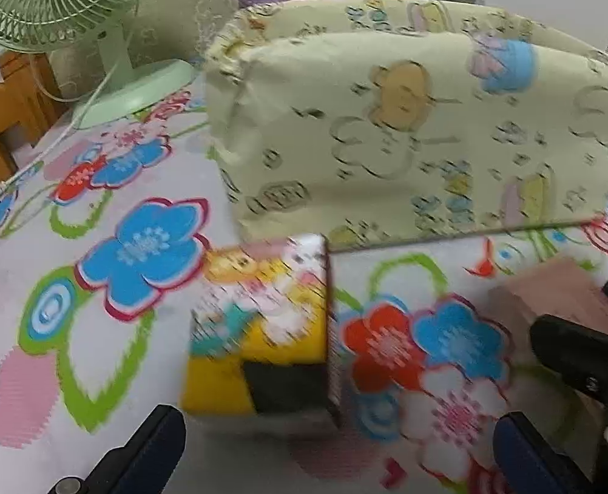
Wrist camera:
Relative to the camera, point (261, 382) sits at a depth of 11 centimetres.
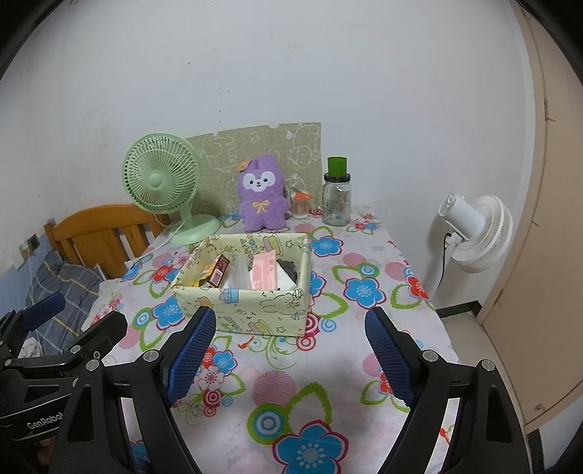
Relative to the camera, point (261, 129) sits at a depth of 60 centimetres.
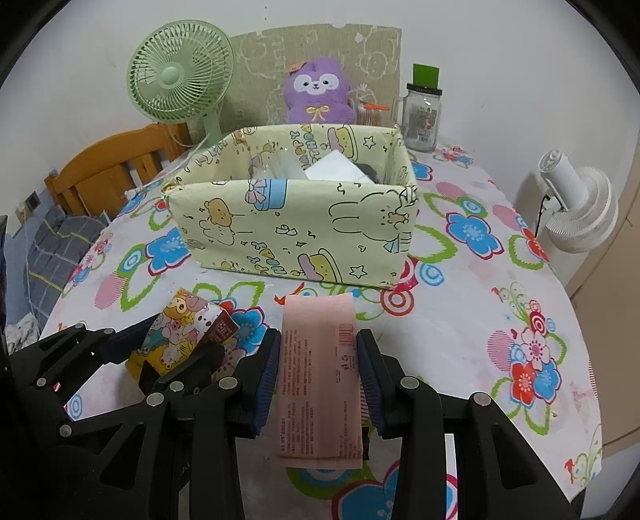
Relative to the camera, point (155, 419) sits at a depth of 5 centimetres.
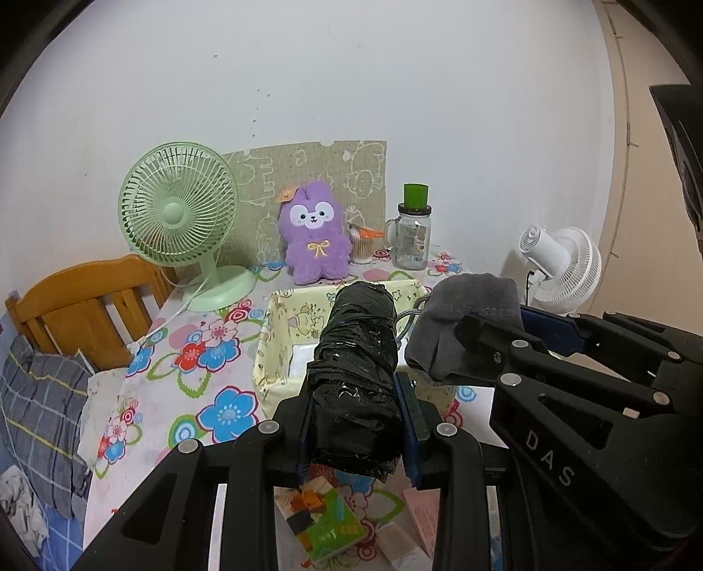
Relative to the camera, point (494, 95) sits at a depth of 50 centimetres.
